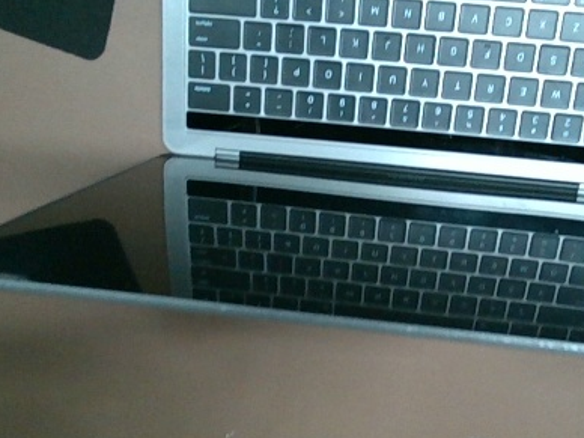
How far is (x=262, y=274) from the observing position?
215 millimetres

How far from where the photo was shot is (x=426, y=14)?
0.327m

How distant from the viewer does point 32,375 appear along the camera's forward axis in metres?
0.434

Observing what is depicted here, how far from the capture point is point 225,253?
0.763 ft

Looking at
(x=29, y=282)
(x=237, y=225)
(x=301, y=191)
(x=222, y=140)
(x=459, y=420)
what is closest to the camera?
(x=29, y=282)

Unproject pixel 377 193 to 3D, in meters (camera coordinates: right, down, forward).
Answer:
(0.048, -0.014, 0.326)

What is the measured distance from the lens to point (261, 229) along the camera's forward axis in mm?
265

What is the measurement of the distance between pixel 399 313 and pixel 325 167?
181mm

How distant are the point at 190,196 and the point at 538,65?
0.207m

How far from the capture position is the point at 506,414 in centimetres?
38.2

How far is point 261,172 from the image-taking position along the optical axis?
1.177ft

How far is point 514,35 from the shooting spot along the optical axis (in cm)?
32.1

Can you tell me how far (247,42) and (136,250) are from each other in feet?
0.557

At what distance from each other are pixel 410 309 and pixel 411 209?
11.7 centimetres

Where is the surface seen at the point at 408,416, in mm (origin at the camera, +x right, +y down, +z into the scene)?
(81, 136, 394)

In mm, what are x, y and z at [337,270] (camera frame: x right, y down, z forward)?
(18, 20, 225)

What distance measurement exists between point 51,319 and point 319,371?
19.2 centimetres

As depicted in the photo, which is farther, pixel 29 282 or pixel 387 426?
pixel 387 426

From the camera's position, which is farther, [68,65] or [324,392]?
[324,392]

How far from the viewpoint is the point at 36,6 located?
1.206 feet

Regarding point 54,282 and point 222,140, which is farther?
point 222,140

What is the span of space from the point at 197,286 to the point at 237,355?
21.8cm

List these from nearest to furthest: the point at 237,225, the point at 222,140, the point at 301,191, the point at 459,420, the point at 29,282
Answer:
the point at 29,282, the point at 237,225, the point at 301,191, the point at 222,140, the point at 459,420
